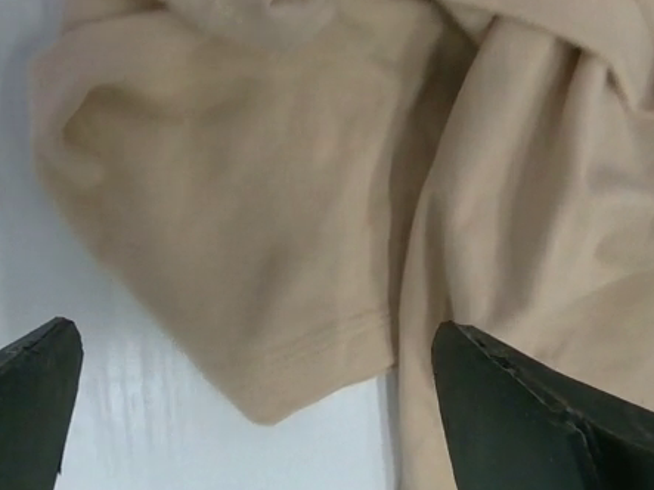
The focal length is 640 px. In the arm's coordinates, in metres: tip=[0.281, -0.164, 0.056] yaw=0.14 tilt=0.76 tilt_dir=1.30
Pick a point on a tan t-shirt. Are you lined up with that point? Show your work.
Tan t-shirt: pixel (414, 114)
Where the gripper would land if it went straight down: (211, 290)
Error right in the picture ~ 0.066 m
Error up in the picture ~ 0.052 m
Picture right, in the arm's axes = (cos(yaw), sin(yaw)) = (cos(0.14), sin(0.14)) = (0.990, 0.140)
Picture up, in the arm's axes = (-sin(yaw), cos(yaw)) = (-0.140, 0.990)
Move = error right * picture right + error up * picture up = 0.066 * (0.990, 0.140) + 0.052 * (-0.140, 0.990) = (0.058, 0.061) m
Target = tip + move = (0.281, -0.164) + (0.058, 0.061) = (0.339, -0.103) m
Distance to move = sqrt(0.058**2 + 0.061**2) = 0.084 m
Lined up (within 0.02 m)? 0.084 >= 0.02, so no
